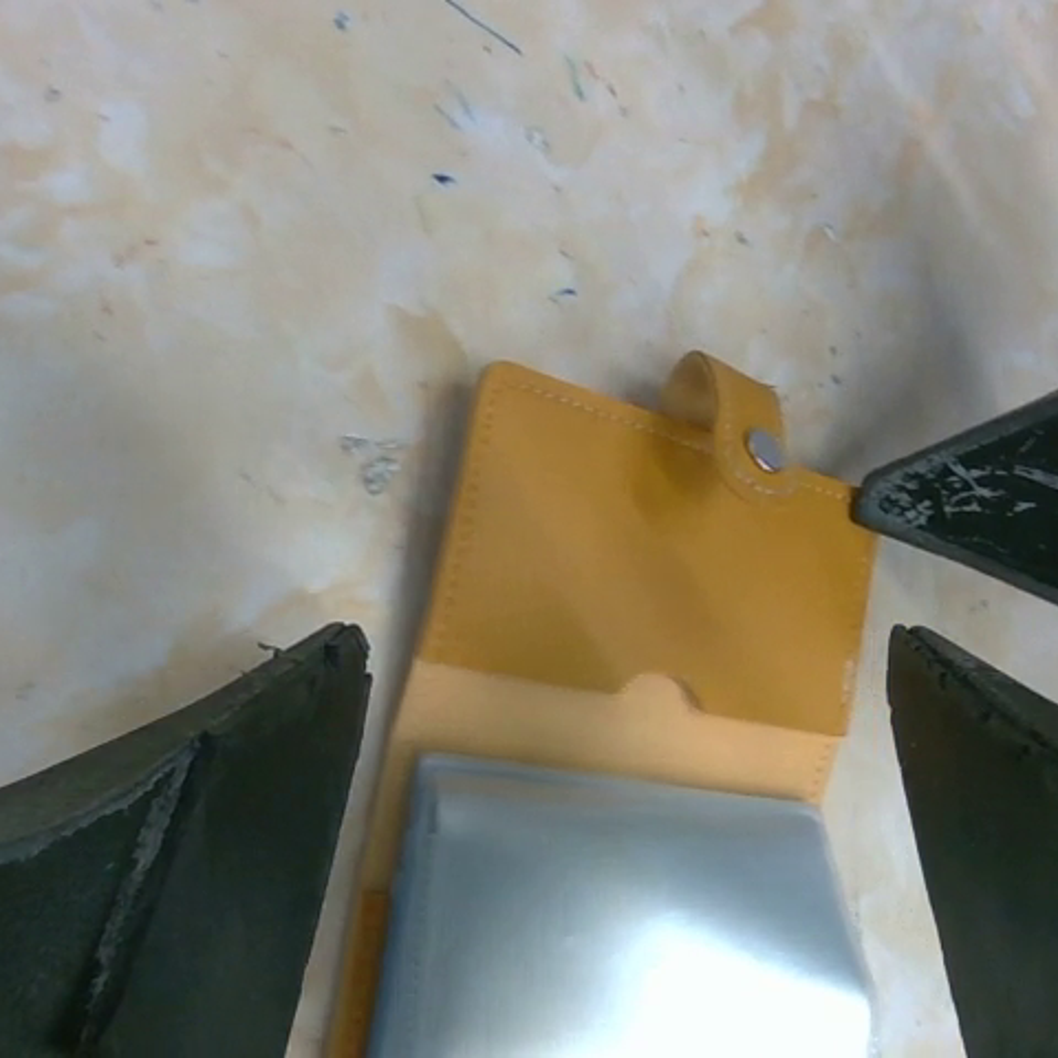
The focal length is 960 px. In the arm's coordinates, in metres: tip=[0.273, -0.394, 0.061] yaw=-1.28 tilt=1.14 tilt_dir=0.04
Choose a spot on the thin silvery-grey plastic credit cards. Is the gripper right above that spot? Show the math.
Thin silvery-grey plastic credit cards: at (622, 929)
Where the gripper would land: (524, 667)
Gap right in the image ≈ 0.012 m
Gap up in the image ≈ -0.045 m
Image right, in the arm's axes = (cos(yaw), sin(yaw)) = (cos(-1.28), sin(-1.28)) = (0.287, -0.958)
Image up, in the arm's axes = (-sin(yaw), cos(yaw)) = (0.958, 0.287)
Move = gap right × image right + gap up × image up = 0.012 × (0.287, -0.958) + (-0.045) × (0.958, 0.287) = (-0.040, -0.024) m
Goal = tip + move = (0.273, -0.394) + (-0.040, -0.024) = (0.233, -0.418) m
Length of the move = √((-0.040)² + (-0.024)²) = 0.047 m
Lined up (within 0.02 m)? 0.047 ≥ 0.02, so no
